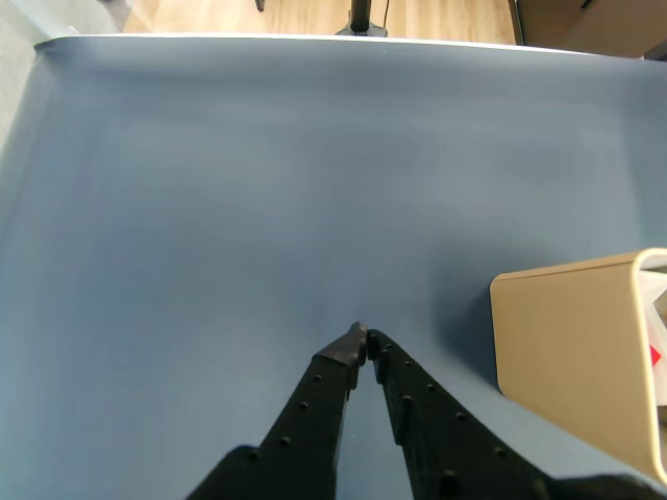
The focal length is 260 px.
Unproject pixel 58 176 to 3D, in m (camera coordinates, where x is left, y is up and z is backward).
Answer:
(0.209, 0.058, -0.198)

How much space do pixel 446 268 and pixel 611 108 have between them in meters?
0.194

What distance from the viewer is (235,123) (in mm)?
203

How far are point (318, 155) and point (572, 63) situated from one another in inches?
8.93

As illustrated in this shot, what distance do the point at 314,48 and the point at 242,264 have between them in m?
0.186

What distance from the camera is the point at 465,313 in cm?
17.8

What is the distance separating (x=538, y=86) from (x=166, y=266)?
12.67 inches

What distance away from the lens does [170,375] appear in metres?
0.173

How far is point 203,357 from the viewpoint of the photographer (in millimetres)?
175

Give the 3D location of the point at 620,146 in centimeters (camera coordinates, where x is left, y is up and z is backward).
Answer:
(-23.2, 8.2, -19.7)

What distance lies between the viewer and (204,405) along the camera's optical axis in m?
0.170

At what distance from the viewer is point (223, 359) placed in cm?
17.5

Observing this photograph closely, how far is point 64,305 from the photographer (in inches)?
7.17

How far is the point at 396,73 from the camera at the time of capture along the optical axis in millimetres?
207

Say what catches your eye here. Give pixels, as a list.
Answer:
- tan box (567,353)
